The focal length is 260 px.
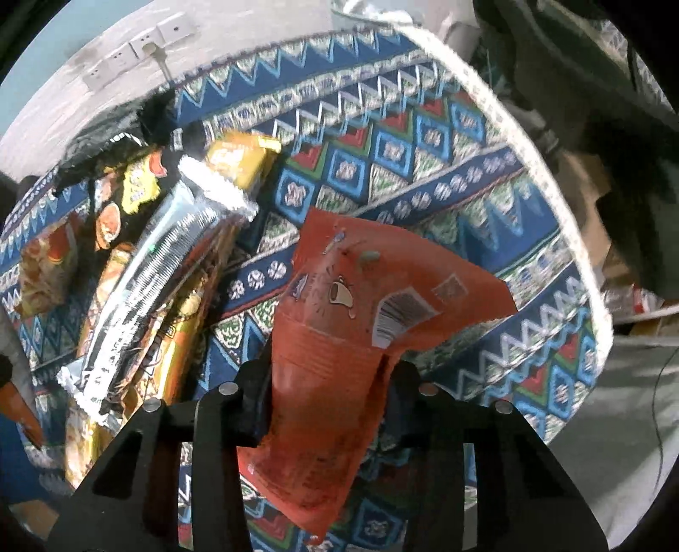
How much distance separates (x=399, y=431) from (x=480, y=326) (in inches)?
3.93

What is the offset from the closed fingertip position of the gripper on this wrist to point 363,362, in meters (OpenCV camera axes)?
(0.010, -0.009, -0.050)

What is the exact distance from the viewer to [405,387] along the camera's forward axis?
8.0 centimetres

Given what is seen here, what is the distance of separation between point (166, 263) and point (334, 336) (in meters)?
0.077

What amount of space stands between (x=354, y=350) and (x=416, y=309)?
0.026 metres

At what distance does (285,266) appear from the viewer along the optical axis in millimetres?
152

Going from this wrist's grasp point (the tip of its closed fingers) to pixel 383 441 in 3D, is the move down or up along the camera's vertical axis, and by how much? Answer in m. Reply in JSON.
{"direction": "down", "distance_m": 0.051}

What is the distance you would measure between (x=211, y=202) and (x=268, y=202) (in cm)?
6.0

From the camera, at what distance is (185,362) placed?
121 mm

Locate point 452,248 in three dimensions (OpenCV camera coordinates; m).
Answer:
(0.074, -0.016, 0.146)

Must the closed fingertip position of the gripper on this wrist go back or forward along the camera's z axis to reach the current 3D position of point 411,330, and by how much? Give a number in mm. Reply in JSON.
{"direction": "back", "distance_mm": 40}

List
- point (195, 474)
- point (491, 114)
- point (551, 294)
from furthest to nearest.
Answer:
point (491, 114) → point (551, 294) → point (195, 474)

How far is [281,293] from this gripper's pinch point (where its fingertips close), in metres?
0.043

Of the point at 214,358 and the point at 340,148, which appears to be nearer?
the point at 214,358

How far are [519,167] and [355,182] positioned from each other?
124 mm

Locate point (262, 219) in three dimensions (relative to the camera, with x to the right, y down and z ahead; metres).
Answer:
(-0.041, -0.035, 0.159)

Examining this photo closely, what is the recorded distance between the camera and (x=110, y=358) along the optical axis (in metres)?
0.085

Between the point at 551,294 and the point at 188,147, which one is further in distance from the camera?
the point at 188,147

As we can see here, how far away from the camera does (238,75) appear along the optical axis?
0.166m

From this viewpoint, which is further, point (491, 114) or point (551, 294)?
point (491, 114)

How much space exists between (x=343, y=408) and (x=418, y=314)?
0.041 m

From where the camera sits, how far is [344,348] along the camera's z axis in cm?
7.8

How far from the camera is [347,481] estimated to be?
82mm

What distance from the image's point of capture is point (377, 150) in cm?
16.3

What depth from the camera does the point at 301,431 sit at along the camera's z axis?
0.079 metres

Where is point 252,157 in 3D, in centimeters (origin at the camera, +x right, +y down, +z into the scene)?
(-4.4, -6.8, 13.7)

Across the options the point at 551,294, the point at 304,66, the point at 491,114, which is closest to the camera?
the point at 551,294
